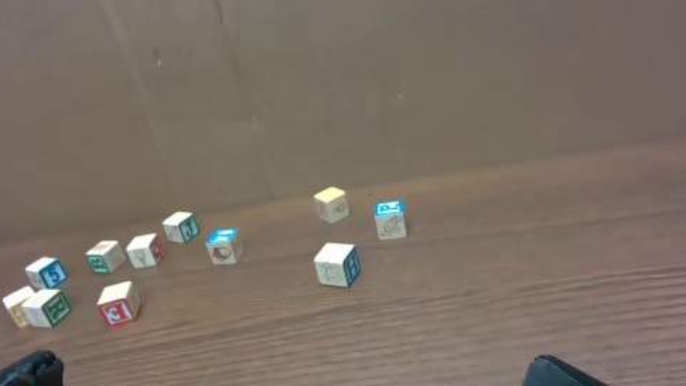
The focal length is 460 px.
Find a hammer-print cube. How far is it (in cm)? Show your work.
Position in the image: (118, 303)
Edge pixels: (113, 286), (124, 321)
Apparent size = √((124 - 113)² + (321 - 286)²) = 37 px
True size ≈ 3.7 cm
Depth = focal length × true size / apparent size = 460 × 3.7 / 37 = 46.0 cm
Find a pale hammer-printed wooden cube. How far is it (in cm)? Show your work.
Position in the image: (331, 204)
Edge pixels: (326, 188), (337, 221)
Apparent size = √((337 - 326)² + (221 - 188)²) = 35 px
True size ≈ 4.1 cm
Depth = focal length × true size / apparent size = 460 × 4.1 / 35 = 53.9 cm
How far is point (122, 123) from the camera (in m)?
0.642
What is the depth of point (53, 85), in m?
0.630
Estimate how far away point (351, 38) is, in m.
0.542
